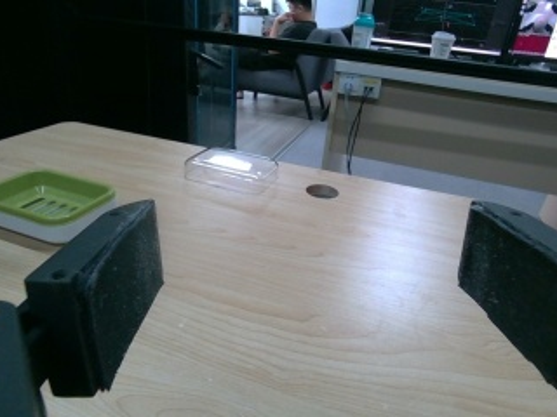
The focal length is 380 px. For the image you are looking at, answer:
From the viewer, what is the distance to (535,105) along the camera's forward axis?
104.8cm

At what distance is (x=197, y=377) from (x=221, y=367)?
18 mm

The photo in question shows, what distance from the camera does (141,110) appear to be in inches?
52.77

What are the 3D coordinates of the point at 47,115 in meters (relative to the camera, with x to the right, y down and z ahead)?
(-0.688, -0.278, 1.144)

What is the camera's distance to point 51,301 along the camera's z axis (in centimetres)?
6.2

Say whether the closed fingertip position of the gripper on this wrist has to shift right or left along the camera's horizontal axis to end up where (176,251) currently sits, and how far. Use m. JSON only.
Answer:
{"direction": "left", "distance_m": 0.118}

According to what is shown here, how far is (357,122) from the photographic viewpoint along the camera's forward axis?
3.998ft

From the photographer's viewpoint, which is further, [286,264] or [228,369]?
[286,264]

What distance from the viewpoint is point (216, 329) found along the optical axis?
0.999 feet

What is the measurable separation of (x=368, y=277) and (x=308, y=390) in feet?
0.48

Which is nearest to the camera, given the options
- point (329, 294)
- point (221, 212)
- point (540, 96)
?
point (329, 294)

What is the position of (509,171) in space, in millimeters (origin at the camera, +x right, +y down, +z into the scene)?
(720, -117, 1152)

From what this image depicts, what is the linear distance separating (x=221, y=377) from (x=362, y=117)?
42.22 inches

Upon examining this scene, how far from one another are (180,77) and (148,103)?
5.91 inches

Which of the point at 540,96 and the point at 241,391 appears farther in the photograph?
the point at 540,96

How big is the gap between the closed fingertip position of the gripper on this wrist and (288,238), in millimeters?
319

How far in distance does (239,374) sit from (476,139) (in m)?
1.12

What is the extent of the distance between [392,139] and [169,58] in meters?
0.79

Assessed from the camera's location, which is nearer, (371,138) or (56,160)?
(56,160)

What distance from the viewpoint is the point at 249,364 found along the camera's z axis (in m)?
0.28

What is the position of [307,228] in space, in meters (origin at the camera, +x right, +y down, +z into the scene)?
(0.035, 0.024, 0.452)

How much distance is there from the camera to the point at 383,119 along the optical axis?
1.19m

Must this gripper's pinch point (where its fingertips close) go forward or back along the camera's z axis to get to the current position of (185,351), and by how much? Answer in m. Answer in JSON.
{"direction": "forward", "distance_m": 0.170}

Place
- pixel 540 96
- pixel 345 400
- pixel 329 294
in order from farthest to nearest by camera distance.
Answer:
pixel 540 96
pixel 329 294
pixel 345 400

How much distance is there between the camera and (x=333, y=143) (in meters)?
1.28

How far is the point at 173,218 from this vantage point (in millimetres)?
458

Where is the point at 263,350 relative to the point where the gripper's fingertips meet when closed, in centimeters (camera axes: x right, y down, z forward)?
(-2.3, 10.2, 17.6)
